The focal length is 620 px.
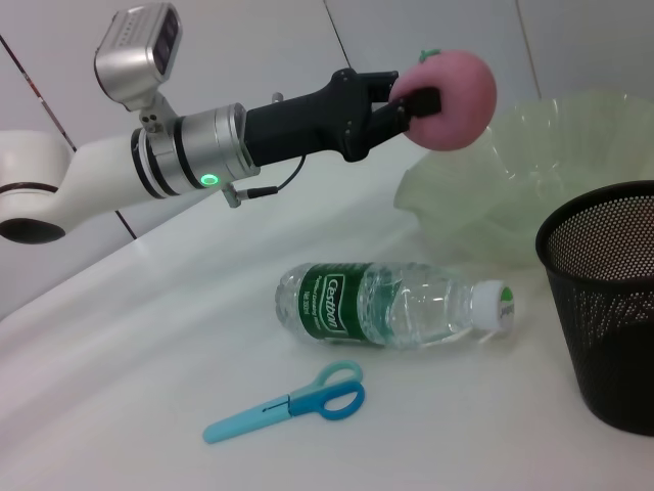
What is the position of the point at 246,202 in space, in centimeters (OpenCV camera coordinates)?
(-11.4, -5.9, 81.0)

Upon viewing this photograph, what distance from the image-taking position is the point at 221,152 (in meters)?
0.450

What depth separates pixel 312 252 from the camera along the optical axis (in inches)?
24.56

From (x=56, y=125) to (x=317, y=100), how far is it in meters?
0.455

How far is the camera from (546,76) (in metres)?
0.583

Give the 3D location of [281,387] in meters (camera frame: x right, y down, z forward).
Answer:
(-0.039, 0.105, 0.466)

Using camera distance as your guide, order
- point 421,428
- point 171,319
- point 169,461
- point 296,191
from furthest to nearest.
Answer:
1. point 296,191
2. point 171,319
3. point 169,461
4. point 421,428

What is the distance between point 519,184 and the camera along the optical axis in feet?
1.853

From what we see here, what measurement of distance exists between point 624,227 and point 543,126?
0.256 metres

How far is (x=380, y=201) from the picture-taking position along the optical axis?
661 millimetres

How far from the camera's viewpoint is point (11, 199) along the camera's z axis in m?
0.480

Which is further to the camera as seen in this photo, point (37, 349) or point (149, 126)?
point (37, 349)

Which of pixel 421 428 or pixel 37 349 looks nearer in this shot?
pixel 421 428

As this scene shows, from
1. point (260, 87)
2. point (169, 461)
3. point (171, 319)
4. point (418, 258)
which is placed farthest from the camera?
point (260, 87)

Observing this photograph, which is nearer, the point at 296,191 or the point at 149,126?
the point at 149,126

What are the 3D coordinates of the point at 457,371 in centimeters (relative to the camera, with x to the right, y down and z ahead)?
(8.1, 8.2, 40.8)

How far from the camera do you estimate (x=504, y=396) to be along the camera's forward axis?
0.377 m

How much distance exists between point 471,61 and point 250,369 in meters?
0.285

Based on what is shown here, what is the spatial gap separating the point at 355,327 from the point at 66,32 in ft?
1.773

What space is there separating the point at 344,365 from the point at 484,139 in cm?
26.1

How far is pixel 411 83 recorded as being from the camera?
40.4 centimetres

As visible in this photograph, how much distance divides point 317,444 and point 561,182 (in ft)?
1.021

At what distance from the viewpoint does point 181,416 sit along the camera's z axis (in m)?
0.483
